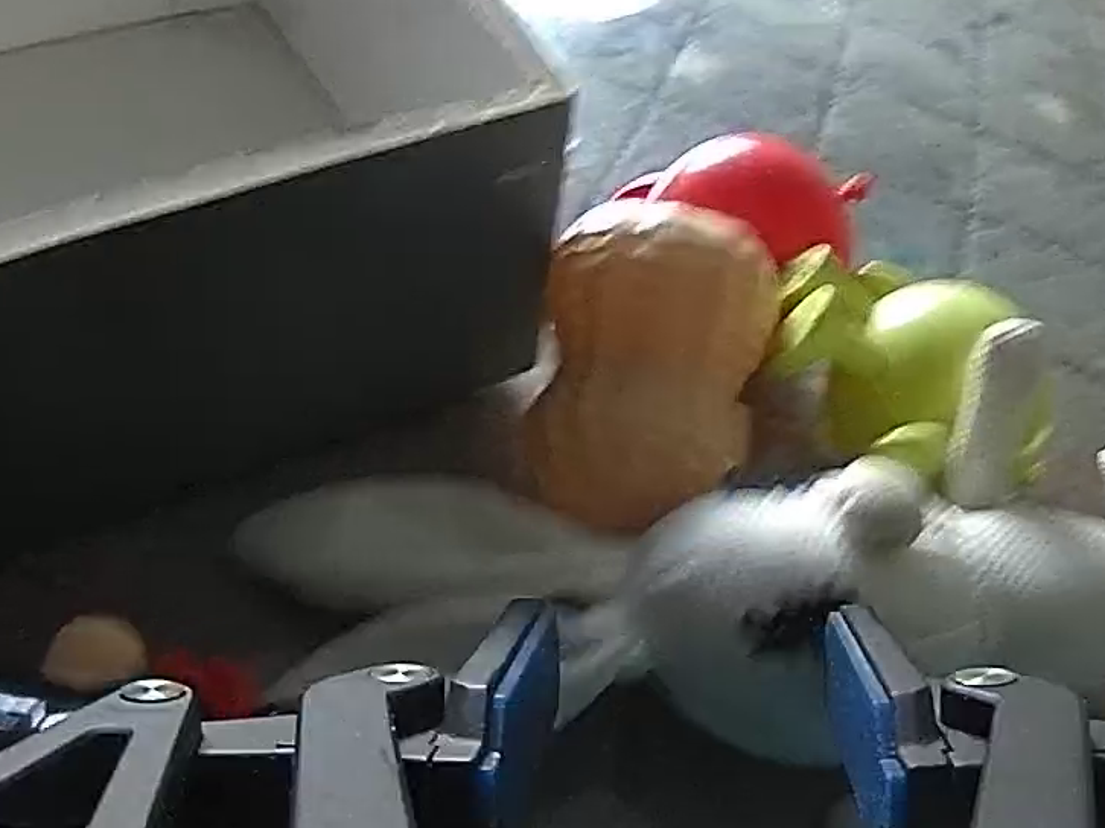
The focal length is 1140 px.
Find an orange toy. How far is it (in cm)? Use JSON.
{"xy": [658, 297], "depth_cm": 20.1}
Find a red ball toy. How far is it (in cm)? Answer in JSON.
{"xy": [760, 181], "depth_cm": 24.5}
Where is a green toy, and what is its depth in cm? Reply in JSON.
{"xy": [903, 346], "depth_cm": 22.3}
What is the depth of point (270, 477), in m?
0.215
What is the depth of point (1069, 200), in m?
0.362
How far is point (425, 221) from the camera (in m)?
0.202
